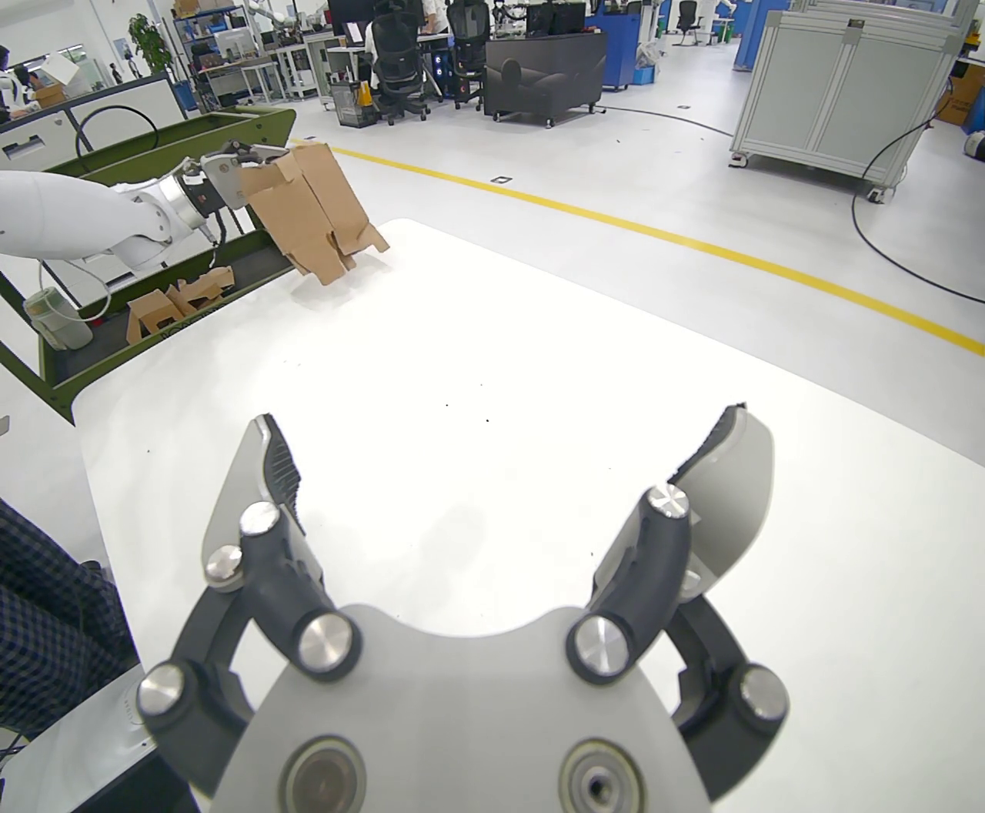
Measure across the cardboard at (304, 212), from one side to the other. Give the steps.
Real size ≈ 13.4 cm
Opposite edges: (270, 234), (349, 186)
Size in the image = sqrt((349 - 270)^2 + (234 - 186)^2) = 92 px
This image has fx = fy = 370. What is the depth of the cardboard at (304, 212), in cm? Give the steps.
Distance from the camera = focal length * real size / size in the image = 370 * 13.4 / 92 = 53.9 cm
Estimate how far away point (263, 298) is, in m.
0.558
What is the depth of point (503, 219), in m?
2.093
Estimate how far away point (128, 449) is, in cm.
38.5
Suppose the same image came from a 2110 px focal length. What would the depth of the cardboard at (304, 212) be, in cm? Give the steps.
Distance from the camera = focal length * real size / size in the image = 2110 * 13.4 / 92 = 307.3 cm
